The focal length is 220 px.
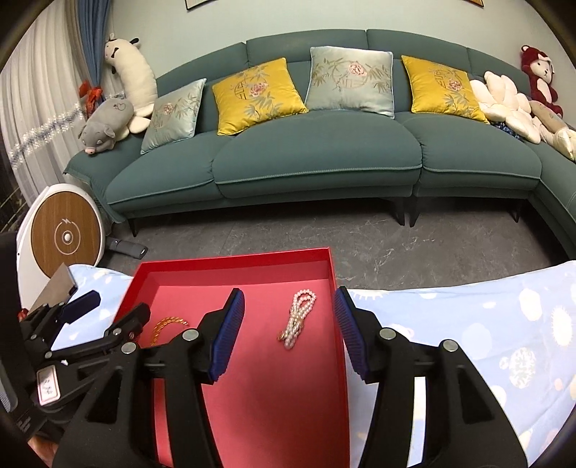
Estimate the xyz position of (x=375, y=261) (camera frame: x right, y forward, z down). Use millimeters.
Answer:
(305, 730, 98)

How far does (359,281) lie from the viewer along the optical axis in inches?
26.96

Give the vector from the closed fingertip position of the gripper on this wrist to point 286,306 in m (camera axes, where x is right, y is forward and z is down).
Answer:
(-0.003, 0.096, 0.040)

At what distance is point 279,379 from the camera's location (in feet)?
0.548

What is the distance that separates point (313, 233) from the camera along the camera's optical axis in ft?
2.929

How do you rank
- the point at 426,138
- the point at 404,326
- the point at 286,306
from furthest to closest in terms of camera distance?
the point at 426,138, the point at 286,306, the point at 404,326

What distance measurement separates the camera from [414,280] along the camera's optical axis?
636 millimetres

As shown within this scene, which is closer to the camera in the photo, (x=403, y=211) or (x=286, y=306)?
(x=286, y=306)

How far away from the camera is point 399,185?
66.0 cm

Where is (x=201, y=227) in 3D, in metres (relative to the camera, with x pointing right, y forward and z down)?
(-0.437, 1.059, -0.029)

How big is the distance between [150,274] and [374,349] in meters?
0.284

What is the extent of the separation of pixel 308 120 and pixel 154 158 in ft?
2.366

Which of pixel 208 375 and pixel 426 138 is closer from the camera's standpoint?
pixel 208 375

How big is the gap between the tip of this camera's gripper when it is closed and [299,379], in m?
0.099

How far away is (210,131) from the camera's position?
99.0 centimetres

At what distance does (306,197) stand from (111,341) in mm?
697

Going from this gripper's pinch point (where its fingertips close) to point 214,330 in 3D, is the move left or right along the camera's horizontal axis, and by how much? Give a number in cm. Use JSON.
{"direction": "left", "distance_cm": 3.2}

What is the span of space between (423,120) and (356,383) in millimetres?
898

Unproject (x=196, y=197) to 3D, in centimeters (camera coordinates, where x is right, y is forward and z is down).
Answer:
(-34.4, 77.7, -13.7)

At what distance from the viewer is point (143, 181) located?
786 millimetres

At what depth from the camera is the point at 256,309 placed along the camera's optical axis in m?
0.229

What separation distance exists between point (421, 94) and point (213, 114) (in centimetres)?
105.5

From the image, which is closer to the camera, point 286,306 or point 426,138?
point 286,306

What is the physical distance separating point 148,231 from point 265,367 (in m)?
1.267

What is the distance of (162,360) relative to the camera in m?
0.066

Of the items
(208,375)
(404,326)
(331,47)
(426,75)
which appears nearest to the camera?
(208,375)

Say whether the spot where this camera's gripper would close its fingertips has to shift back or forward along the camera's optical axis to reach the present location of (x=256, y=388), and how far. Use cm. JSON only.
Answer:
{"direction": "forward", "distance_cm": 3.3}
